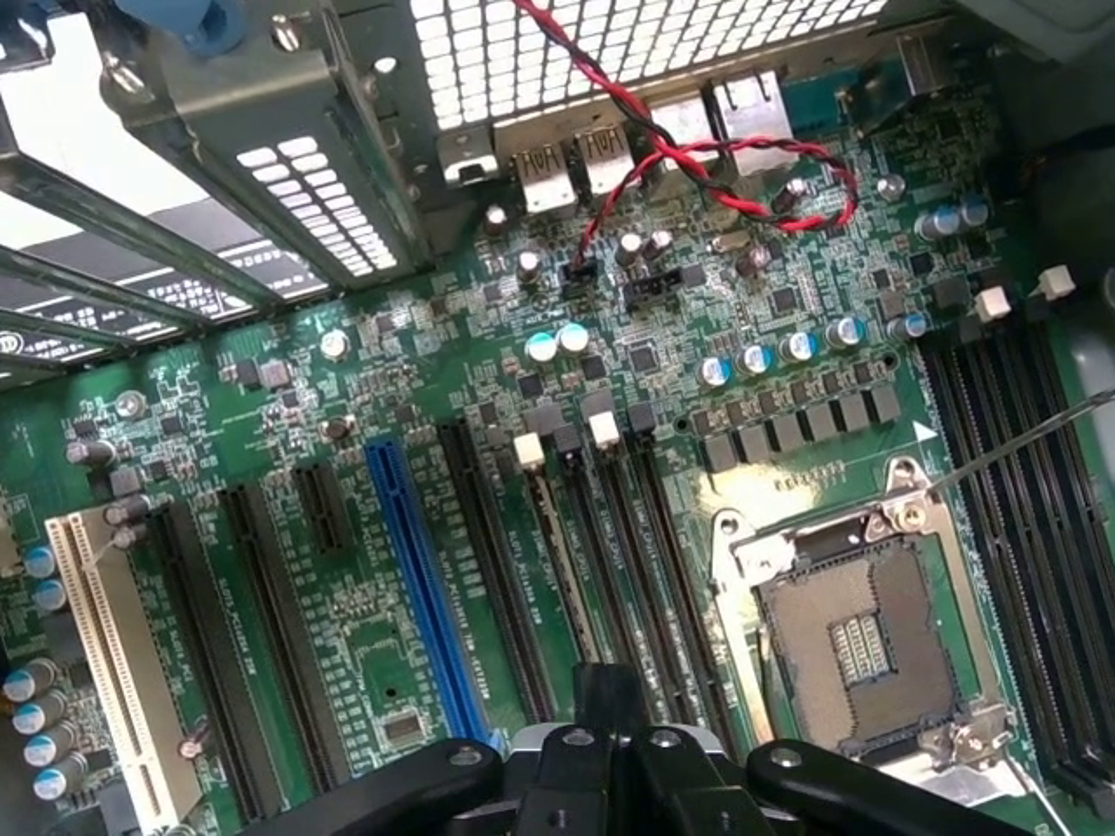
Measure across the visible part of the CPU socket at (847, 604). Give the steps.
Actual size ≈ 7.6 cm
Edge pixels: (821, 513), (892, 759)
Apparent size = √((892 - 821)² + (759 - 513)²) = 256 px
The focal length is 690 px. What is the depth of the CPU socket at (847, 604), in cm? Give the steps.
Depth = focal length × actual size / apparent size = 690 × 7.6 / 256 = 20.5 cm
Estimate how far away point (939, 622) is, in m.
0.206
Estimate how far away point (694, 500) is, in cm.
20.2
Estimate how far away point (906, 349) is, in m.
0.206
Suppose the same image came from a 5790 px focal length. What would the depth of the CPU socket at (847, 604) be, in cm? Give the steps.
Depth = focal length × actual size / apparent size = 5790 × 7.6 / 256 = 171.9 cm
